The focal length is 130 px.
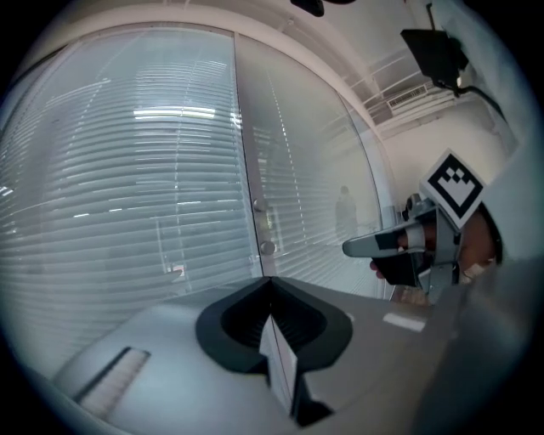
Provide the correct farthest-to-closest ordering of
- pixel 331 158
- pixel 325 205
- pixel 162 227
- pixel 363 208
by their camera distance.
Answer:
pixel 363 208
pixel 331 158
pixel 325 205
pixel 162 227

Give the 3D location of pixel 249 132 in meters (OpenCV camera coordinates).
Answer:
(-0.055, -0.218, 0.297)

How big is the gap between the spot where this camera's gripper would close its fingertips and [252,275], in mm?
167

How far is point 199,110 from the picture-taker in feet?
0.766

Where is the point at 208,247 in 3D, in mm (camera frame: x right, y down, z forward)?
(-115, 57, 220)

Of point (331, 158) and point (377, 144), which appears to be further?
point (377, 144)

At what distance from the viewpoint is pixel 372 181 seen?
79.3 centimetres

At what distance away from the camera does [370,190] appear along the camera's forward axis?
0.721 m

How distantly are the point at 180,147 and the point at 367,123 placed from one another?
219.1 cm

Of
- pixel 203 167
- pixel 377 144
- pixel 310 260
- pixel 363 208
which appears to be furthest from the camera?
pixel 377 144

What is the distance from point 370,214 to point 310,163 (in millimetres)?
554

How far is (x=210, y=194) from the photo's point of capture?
23.4 centimetres

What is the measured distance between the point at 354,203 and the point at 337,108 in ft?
2.414

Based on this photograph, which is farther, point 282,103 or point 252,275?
point 282,103

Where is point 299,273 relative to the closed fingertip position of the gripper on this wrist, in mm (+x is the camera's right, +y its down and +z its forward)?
(68, 97, 210)

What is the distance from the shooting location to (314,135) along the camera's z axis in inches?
17.80

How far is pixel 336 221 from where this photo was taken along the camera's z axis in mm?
440

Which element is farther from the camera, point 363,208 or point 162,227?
point 363,208

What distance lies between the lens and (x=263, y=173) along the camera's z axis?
0.301 meters

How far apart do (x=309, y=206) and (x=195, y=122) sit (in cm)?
37.1

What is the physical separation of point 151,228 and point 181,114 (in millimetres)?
259

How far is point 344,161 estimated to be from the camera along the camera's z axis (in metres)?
0.561

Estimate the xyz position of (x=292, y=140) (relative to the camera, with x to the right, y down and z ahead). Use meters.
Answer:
(0.071, -0.248, 0.378)

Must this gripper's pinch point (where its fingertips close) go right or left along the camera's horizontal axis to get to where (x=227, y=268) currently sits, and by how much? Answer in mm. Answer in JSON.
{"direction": "left", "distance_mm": 92}

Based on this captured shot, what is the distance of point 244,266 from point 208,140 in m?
0.282

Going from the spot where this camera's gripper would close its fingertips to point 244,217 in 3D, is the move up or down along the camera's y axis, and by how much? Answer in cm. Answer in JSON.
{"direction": "up", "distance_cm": 5.2}

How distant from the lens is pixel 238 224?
0.838 feet
